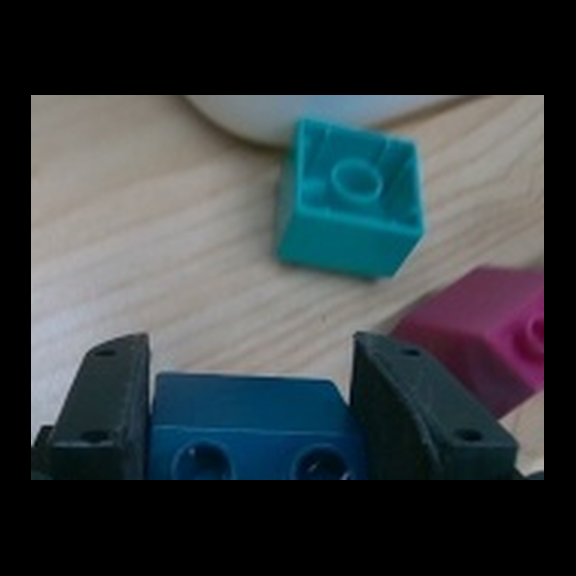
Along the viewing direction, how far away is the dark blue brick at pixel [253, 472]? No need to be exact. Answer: 91 mm
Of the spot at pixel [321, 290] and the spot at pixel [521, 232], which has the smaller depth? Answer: the spot at pixel [321, 290]
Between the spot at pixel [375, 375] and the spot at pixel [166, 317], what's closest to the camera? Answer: the spot at pixel [375, 375]
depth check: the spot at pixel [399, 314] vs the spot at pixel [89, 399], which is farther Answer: the spot at pixel [399, 314]
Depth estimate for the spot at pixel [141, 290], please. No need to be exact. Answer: 160 mm
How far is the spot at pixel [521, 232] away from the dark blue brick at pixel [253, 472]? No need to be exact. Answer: 144 mm
